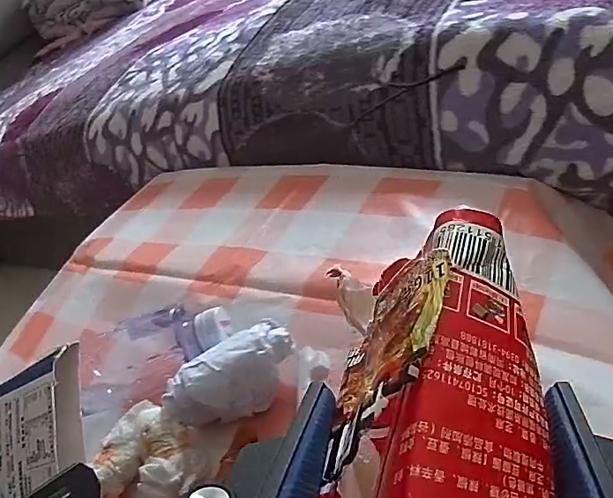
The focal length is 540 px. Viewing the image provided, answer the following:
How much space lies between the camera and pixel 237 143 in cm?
62.7

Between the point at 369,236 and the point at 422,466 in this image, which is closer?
the point at 422,466

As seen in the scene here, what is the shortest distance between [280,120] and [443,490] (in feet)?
1.752

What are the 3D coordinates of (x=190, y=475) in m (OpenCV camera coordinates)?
(-0.078, 0.137, 0.314)

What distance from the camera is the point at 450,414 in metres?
0.094

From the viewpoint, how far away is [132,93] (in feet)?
2.466

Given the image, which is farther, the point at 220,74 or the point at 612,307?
the point at 220,74

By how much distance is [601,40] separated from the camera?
0.395 metres

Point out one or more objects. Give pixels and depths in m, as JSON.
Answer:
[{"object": "pale blue crumpled wad", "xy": [232, 377], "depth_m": 0.324}, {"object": "blue box", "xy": [33, 437], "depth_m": 0.206}, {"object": "white wrapper", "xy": [135, 447], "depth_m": 0.340}, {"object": "bed", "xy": [399, 41], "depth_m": 0.505}, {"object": "torn red carton", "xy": [471, 421], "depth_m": 0.093}]

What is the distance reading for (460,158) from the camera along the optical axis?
0.489 m

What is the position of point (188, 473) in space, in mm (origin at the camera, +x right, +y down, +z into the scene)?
(-79, 136, 313)

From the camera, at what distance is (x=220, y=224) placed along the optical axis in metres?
0.524

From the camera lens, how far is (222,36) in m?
0.746

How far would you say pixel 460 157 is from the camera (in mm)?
488

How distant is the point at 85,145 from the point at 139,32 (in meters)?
0.589

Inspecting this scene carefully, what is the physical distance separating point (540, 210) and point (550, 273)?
0.072m

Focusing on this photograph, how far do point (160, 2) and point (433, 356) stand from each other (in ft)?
5.590

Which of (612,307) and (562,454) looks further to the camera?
(612,307)
